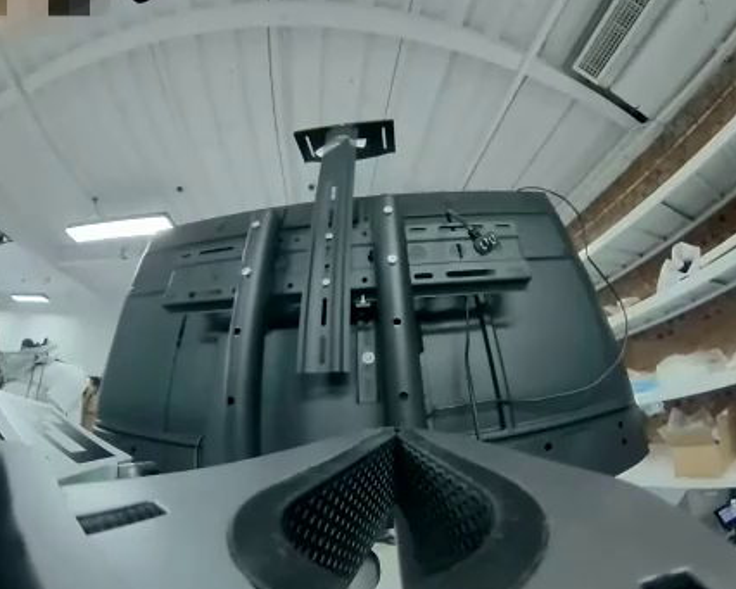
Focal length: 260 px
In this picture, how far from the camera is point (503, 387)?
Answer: approx. 38.0 cm
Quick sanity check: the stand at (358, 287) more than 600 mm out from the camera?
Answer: no
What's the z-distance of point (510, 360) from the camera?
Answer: approx. 40.1 cm
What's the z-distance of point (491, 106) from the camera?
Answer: approx. 143.2 cm
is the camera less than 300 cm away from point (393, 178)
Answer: yes
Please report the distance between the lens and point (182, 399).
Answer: approx. 44.2 cm
